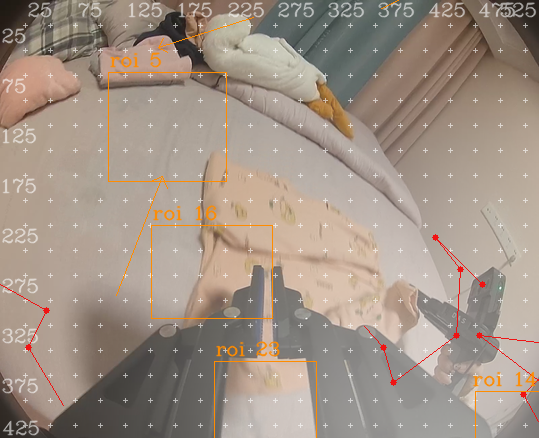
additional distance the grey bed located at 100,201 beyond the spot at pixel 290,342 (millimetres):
92
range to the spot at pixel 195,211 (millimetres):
223
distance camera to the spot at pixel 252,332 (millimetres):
68
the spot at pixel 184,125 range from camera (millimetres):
318
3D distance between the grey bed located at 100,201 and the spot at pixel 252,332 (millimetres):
196
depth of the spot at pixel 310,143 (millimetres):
605
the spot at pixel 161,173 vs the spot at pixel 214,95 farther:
spot at pixel 214,95
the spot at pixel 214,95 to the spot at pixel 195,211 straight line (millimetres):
442
